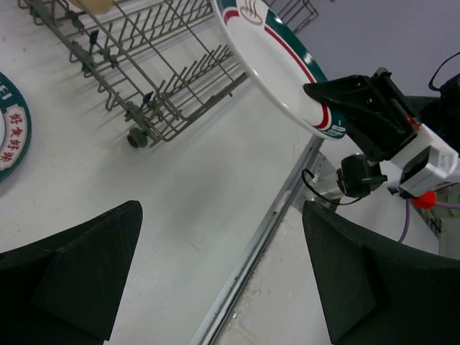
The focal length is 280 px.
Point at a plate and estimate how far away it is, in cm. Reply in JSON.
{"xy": [272, 54], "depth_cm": 33.3}
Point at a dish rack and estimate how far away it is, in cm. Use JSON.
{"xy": [167, 82], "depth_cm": 54.5}
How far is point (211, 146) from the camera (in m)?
0.562
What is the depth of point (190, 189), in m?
0.508
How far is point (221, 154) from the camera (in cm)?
57.1
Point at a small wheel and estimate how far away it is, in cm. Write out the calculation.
Location: (136, 136)
Opposite edges: (137, 128), (137, 147)
Span in the image = 147 - 128 = 19 px
True span ≈ 3.1 cm
Distance from the camera = focal length * true span / span in the image = 280 * 3.1 / 19 = 45.7 cm
